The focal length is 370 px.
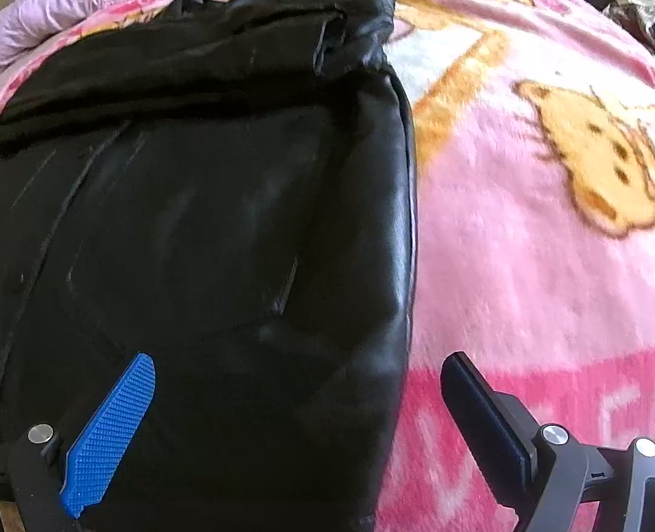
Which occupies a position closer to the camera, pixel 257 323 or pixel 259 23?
pixel 257 323

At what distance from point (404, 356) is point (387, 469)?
0.046 metres

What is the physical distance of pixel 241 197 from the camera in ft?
0.612

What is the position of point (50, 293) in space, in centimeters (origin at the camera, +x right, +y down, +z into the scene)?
(-15.3, 1.7, 16.5)

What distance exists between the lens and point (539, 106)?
22.6cm

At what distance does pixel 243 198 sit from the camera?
18.7 cm

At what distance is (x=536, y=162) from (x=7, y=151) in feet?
1.529

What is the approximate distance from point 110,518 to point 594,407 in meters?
0.210

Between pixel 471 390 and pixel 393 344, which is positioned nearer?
pixel 471 390

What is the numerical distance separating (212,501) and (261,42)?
0.271 metres

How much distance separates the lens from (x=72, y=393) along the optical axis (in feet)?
0.441

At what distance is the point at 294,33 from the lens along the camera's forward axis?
0.740 feet

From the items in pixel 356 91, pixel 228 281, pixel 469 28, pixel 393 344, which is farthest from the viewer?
pixel 469 28

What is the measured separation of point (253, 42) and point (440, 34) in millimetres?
201

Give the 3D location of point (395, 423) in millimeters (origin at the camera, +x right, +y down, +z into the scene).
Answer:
(25, 57, 126)

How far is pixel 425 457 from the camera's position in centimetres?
12.9

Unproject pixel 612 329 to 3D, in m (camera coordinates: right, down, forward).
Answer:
(0.140, 0.032, 0.141)

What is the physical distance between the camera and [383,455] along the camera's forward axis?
118mm

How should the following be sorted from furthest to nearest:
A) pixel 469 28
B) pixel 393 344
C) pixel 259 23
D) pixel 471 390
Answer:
pixel 469 28 > pixel 259 23 > pixel 393 344 > pixel 471 390

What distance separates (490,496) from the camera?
117 mm

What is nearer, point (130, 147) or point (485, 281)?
point (485, 281)

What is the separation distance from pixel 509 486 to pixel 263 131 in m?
0.222

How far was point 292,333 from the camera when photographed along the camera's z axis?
0.462 ft
